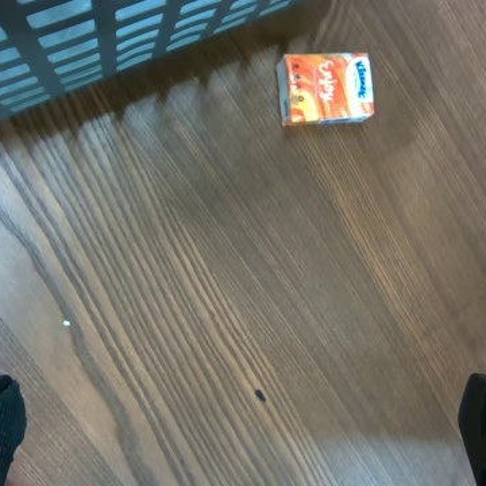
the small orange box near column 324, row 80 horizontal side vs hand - right
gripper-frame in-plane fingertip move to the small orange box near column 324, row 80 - 6.5 centimeters to the right, then 3.6 centimeters up
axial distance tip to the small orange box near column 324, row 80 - 29.6 centimeters
